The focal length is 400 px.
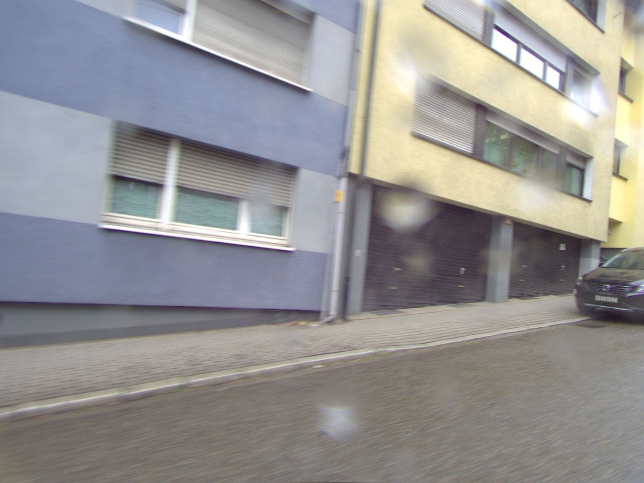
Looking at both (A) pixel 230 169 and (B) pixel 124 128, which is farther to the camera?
(A) pixel 230 169

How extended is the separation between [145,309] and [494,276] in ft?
28.2

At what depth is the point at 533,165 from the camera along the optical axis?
11598 mm

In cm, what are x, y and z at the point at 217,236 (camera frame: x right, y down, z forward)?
(-172, -7, 661)

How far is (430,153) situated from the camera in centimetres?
890

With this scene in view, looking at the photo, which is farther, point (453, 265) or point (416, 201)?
point (453, 265)

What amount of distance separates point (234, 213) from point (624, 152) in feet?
51.6

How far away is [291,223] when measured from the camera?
23.5 ft

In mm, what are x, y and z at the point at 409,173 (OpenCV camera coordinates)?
(1889, -1409, 8494)

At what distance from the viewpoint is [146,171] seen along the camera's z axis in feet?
19.7

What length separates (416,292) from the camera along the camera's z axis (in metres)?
9.34

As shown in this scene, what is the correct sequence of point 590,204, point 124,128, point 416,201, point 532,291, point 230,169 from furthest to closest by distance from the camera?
point 590,204, point 532,291, point 416,201, point 230,169, point 124,128

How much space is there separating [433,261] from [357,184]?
3.15 m

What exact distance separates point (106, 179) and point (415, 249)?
6.48 metres

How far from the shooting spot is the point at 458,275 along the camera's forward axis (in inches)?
400

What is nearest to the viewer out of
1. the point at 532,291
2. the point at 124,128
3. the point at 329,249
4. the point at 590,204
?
the point at 124,128

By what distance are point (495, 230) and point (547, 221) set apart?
2.06m

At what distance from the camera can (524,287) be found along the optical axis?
11627 mm

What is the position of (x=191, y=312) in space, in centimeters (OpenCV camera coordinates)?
(-202, 107, 625)

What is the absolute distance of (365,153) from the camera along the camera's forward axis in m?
7.93

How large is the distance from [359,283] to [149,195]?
419 cm

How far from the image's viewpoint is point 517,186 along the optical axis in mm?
10627

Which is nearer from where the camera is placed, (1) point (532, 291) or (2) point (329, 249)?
(2) point (329, 249)
